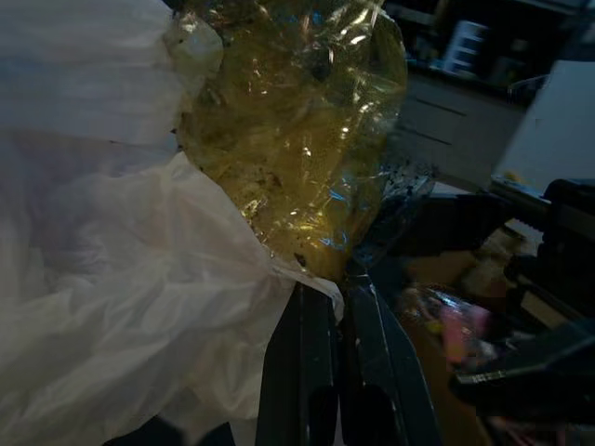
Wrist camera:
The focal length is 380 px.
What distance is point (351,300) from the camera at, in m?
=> Roughly 0.084 m.
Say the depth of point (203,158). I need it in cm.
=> Roughly 11.6 cm.
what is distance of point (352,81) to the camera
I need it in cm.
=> Roughly 10.3 cm.
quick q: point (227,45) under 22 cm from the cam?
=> Yes.
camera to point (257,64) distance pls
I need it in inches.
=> Roughly 4.2 in.
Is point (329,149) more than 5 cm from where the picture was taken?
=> Yes.
